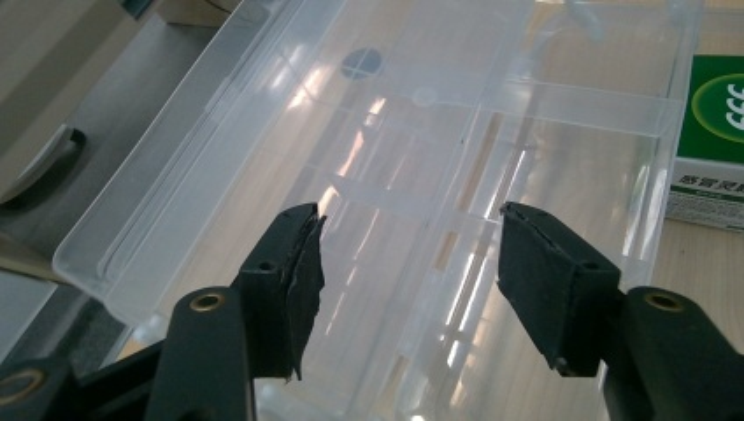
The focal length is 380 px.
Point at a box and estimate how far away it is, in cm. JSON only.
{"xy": [706, 190], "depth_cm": 24.1}
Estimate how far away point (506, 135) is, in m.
0.35
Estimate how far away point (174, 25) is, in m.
1.69
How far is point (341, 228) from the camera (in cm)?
36.1
